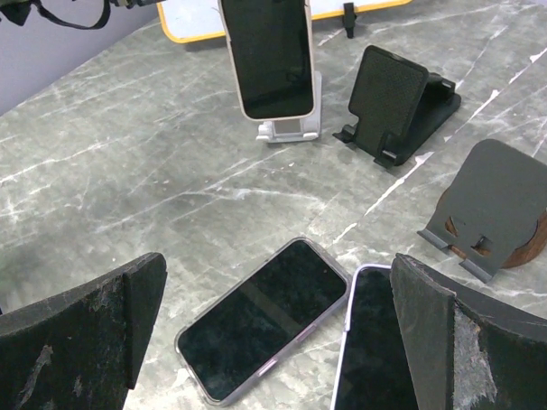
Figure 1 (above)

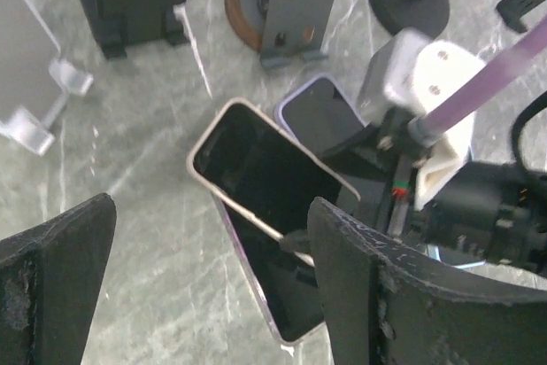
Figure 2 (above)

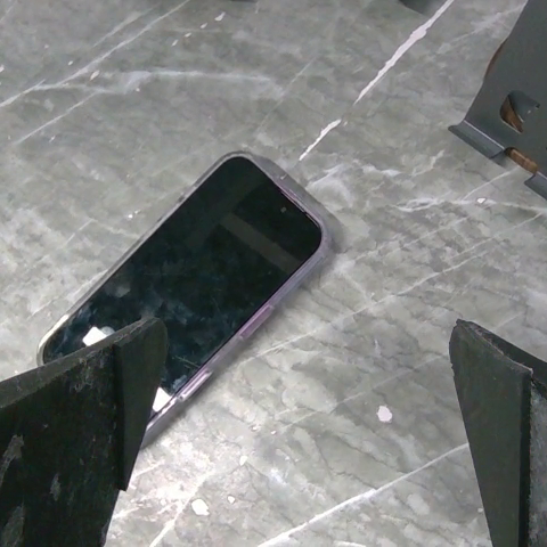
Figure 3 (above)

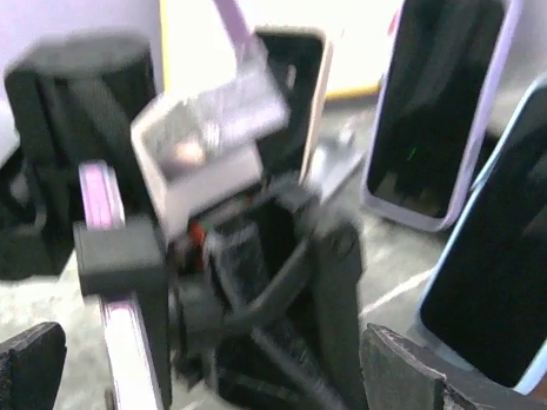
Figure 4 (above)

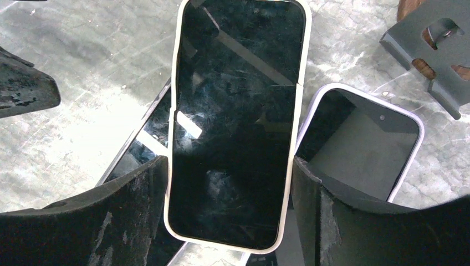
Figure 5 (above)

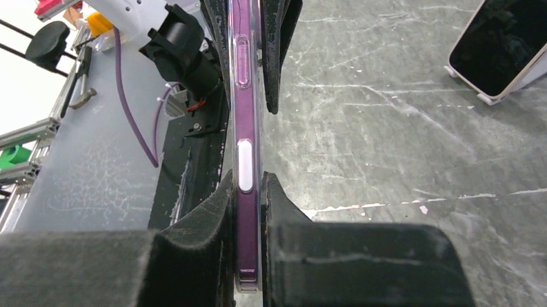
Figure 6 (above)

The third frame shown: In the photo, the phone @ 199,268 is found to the left of the gripper.
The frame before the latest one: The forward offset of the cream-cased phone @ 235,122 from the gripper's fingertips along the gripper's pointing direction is 1.2 centimeters.
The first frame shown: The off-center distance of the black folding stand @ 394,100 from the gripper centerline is 9.9 centimeters right.
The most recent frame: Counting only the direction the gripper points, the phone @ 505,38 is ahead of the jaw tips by 17.7 centimeters.
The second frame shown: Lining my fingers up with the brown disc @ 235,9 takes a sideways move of 1.3 centimeters right.
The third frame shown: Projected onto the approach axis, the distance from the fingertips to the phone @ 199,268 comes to 7.4 centimeters.
